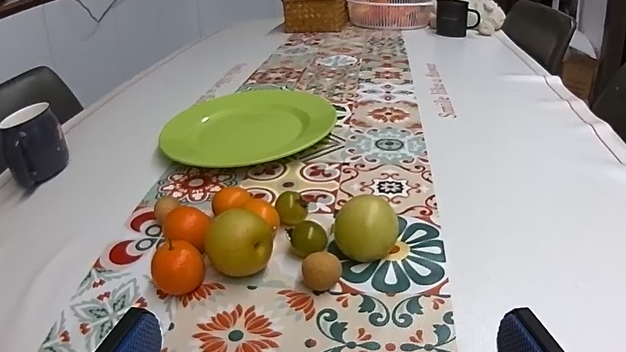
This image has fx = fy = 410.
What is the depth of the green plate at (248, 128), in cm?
50.2
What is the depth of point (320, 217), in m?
0.357
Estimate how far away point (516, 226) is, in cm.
33.3
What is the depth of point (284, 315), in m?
0.266
